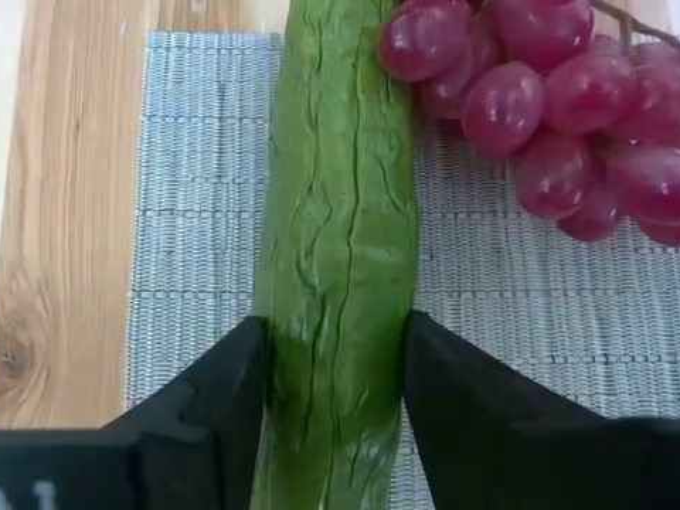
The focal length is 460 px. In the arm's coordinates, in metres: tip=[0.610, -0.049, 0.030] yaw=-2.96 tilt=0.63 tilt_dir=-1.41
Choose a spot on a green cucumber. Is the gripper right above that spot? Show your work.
Green cucumber: at (337, 213)
Where the gripper would land: (325, 334)
Gap right in the image ≈ 0.001 m
Gap up in the image ≈ 0.024 m
Image right, in the arm's axes = (cos(yaw), sin(yaw)) = (cos(-2.96), sin(-2.96)) = (-0.984, -0.181)
Image up, in the arm's axes = (-sin(yaw), cos(yaw)) = (0.181, -0.984)
Move = gap right × image right + gap up × image up = 0.001 × (-0.984, -0.181) + 0.024 × (0.181, -0.984) = (0.003, -0.024) m
New position = tip + move = (0.610, -0.049) + (0.003, -0.024) = (0.613, -0.073) m
Distance to move = √(0.003² + (-0.024)²) = 0.024 m
Lined up (within 0.02 m)? 0.024 ≥ 0.02, so no
